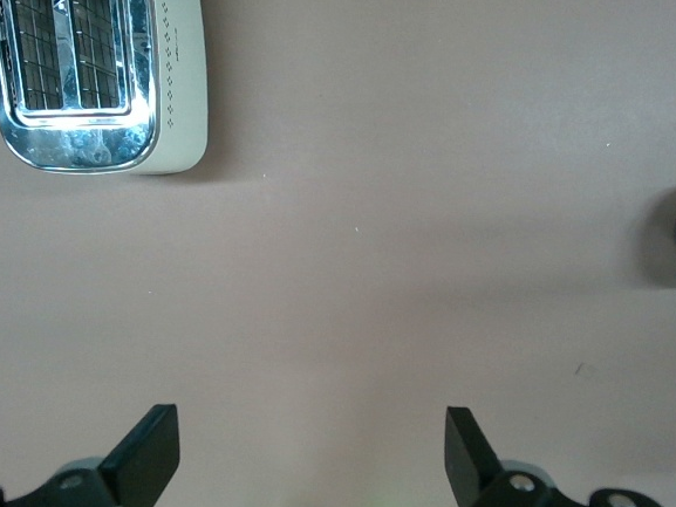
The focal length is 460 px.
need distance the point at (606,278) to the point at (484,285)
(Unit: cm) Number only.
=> 16.5
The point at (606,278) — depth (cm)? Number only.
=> 60.9
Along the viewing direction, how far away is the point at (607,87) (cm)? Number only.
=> 57.2
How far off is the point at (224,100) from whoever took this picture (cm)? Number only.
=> 58.3
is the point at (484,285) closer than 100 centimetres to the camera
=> yes
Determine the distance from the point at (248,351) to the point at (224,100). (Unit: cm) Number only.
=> 33.9
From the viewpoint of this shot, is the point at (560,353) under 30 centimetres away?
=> no
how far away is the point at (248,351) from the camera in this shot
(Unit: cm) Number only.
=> 63.5
